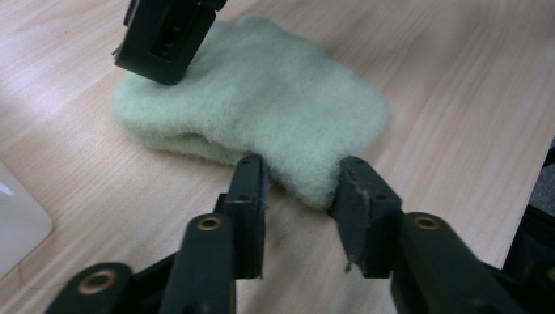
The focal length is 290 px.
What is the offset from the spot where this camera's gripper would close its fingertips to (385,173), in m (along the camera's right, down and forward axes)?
(0.034, -0.001, 0.002)

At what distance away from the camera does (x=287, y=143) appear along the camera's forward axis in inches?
3.64

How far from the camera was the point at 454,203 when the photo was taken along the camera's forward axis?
0.357ft

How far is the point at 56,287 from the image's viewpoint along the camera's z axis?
10.0 centimetres

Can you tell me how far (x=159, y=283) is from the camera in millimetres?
63

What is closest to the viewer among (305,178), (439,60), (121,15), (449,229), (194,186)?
(449,229)

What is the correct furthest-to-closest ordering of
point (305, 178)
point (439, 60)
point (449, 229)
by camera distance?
1. point (439, 60)
2. point (305, 178)
3. point (449, 229)

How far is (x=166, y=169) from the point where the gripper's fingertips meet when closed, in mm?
57

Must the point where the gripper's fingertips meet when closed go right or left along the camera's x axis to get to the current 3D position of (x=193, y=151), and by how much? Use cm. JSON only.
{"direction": "left", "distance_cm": 4.4}

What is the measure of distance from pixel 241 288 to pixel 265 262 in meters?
0.012

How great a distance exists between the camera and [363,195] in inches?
2.85

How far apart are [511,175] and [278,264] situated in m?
0.099

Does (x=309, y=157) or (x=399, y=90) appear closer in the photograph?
(x=309, y=157)

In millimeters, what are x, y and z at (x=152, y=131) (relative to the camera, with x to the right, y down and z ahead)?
(-44, -9, 99)

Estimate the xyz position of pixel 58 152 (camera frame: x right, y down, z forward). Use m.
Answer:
(-0.097, -0.002, 0.125)

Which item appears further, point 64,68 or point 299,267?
point 64,68

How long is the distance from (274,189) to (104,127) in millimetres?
86

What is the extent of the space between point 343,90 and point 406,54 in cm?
6.2

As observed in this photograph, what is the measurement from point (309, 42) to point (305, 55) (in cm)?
1.2

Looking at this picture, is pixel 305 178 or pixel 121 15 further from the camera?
pixel 121 15

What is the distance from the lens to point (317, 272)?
0.327 feet

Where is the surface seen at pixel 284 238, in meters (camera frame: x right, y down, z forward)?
(0.003, 0.030, 0.105)

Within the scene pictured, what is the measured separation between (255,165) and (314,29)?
10.2 centimetres

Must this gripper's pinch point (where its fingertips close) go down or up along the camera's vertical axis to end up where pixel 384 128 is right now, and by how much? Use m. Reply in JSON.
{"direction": "up", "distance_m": 0.020}

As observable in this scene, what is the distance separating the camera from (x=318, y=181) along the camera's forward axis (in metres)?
0.088

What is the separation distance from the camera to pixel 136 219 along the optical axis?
11.0cm

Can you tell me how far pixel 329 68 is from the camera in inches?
4.53
